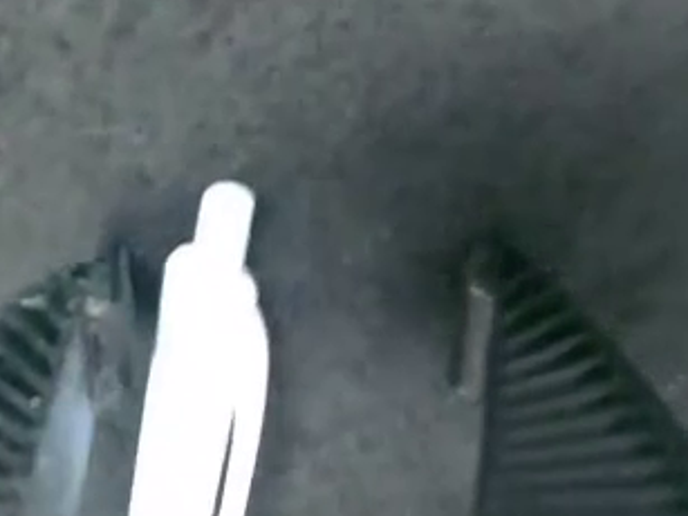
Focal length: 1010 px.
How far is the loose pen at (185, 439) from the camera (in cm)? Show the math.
True size ≈ 1.5 cm
Endpoints: (140, 433), (257, 451)
Apparent size = sqrt((257 - 140)^2 + (451 - 433)^2) = 118 px
Distance = focal length * true size / apparent size = 1010 * 1.5 / 118 = 12.8 cm
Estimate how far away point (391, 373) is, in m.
0.123
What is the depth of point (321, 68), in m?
0.106
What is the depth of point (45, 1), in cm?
10.4
